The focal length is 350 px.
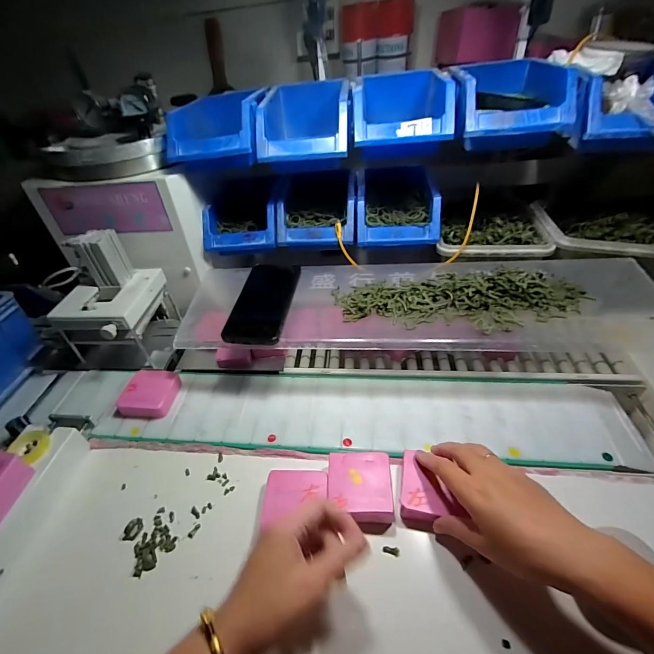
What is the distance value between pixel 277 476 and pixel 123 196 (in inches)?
18.10

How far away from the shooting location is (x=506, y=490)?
302 millimetres

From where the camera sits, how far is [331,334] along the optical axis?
0.561m

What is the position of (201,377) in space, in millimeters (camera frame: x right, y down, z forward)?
(-192, 77, 521)

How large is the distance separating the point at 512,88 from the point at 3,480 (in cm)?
82.4

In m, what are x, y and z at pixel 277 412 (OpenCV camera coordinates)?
(-0.068, 0.116, 0.465)

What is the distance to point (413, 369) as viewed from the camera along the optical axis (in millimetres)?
526

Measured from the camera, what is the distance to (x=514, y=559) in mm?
273

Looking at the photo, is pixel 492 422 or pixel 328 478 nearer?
pixel 328 478

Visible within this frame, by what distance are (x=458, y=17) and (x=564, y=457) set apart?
28.67 inches

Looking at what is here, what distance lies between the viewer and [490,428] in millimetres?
438

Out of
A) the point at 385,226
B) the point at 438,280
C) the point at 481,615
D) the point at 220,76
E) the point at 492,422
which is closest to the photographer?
the point at 481,615

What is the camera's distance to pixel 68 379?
0.545 m

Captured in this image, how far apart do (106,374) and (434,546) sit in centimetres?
51.9

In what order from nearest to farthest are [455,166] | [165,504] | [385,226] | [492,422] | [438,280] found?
[165,504] → [492,422] → [438,280] → [385,226] → [455,166]

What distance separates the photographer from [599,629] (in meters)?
0.296

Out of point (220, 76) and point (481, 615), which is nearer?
point (481, 615)

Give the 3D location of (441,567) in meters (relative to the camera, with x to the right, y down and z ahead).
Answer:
(0.108, 0.229, 0.334)

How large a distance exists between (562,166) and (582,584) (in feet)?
2.125

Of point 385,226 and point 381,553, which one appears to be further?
point 385,226

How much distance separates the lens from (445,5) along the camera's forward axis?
2.201 ft

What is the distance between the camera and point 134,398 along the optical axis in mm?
468

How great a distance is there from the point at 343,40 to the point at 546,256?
54.3 cm
